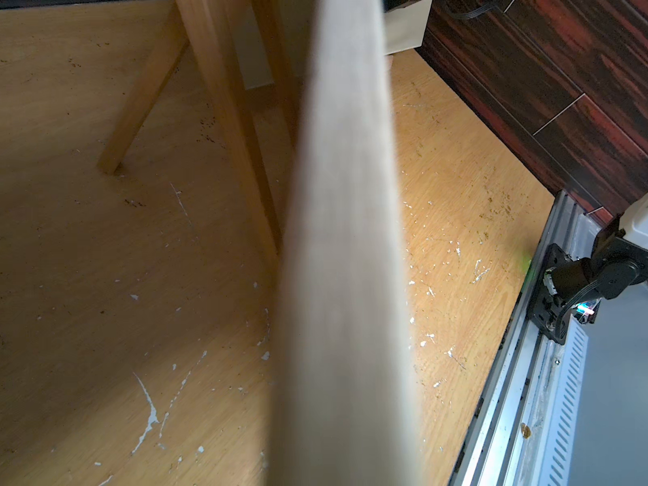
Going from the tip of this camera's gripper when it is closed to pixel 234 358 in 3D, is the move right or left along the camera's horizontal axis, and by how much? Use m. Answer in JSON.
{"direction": "left", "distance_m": 0.089}

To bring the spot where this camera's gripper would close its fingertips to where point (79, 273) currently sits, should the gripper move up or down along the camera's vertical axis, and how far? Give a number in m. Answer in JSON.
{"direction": "up", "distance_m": 0.026}

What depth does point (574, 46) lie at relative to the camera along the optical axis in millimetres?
513

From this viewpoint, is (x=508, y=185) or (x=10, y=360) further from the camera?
(x=508, y=185)

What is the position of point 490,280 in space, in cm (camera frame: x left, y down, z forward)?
(-27.4, 5.7, 43.8)

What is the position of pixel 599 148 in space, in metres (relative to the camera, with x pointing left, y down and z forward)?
(-0.589, -0.190, 0.563)

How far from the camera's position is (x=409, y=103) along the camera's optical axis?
1.892ft

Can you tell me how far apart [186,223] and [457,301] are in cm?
37.1

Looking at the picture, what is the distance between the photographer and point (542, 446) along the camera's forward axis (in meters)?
0.324

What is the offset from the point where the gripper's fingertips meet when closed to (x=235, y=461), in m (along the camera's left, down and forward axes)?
(0.079, 0.122, 0.138)

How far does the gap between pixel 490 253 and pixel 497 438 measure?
26.4 cm

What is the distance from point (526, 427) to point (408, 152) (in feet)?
1.380

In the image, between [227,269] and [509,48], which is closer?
[227,269]

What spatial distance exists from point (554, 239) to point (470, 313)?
0.316m

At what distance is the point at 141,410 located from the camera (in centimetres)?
22.6

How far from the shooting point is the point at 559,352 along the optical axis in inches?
15.71

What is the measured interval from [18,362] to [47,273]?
2.64 inches

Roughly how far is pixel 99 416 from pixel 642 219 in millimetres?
609

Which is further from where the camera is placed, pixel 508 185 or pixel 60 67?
pixel 508 185

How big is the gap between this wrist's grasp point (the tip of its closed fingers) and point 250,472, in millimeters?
202

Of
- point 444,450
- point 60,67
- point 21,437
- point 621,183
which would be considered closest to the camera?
point 21,437

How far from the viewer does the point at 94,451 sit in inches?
8.15

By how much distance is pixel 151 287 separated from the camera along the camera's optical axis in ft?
0.870

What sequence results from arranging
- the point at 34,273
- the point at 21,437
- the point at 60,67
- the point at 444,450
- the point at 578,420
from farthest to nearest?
the point at 578,420 > the point at 60,67 > the point at 444,450 > the point at 34,273 > the point at 21,437

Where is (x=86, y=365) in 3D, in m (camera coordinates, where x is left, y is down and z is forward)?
(0.192, 0.093, 0.226)

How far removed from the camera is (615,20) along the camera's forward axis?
1.526 ft

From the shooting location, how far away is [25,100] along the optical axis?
0.298m
